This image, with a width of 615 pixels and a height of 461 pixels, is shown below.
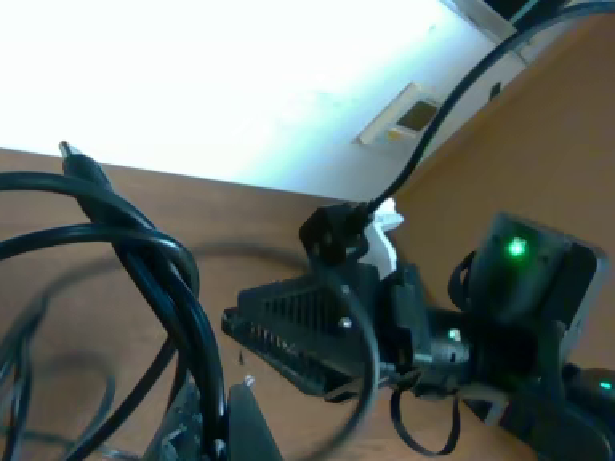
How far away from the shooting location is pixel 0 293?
42.6 centimetres

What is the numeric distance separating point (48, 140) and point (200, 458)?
0.579 meters

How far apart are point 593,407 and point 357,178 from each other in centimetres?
69.6

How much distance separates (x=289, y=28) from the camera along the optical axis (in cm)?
59.9

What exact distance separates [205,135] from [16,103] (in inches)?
9.64

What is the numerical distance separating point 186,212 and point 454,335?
1.412 feet

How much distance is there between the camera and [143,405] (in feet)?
1.503

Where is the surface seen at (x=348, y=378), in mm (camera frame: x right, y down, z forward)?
(23, 89, 319)

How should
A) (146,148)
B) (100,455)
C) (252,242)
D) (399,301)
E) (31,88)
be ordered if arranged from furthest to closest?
(252,242), (146,148), (31,88), (100,455), (399,301)

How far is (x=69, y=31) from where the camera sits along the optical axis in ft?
1.531

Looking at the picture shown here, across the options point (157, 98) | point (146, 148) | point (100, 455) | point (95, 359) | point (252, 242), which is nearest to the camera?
point (100, 455)

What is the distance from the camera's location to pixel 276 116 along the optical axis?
2.353ft

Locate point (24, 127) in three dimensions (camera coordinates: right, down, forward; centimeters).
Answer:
(-30.6, -11.2, 52.5)

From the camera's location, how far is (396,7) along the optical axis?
2.165 ft

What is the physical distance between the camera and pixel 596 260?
31.9 cm

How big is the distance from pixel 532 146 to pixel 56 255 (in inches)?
31.09

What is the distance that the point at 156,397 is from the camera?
472mm

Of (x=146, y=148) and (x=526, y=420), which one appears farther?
(x=146, y=148)

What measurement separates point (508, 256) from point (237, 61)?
39.9 cm

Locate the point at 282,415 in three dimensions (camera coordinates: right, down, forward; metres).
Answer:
(-0.028, 0.201, 0.567)

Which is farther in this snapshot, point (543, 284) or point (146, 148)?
point (146, 148)

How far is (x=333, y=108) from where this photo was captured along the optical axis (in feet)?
2.515

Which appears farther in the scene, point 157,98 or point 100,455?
point 157,98
